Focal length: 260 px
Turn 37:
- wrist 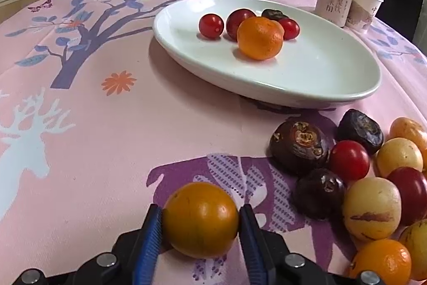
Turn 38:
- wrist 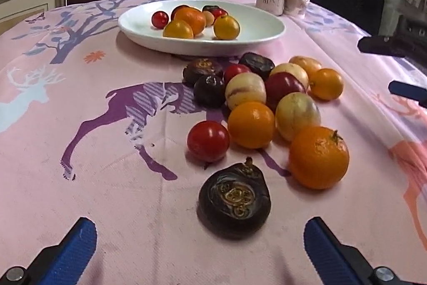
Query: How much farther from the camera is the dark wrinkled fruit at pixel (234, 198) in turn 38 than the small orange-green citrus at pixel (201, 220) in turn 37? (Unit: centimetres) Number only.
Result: 4.0
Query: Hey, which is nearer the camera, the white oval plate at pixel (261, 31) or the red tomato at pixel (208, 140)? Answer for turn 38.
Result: red tomato
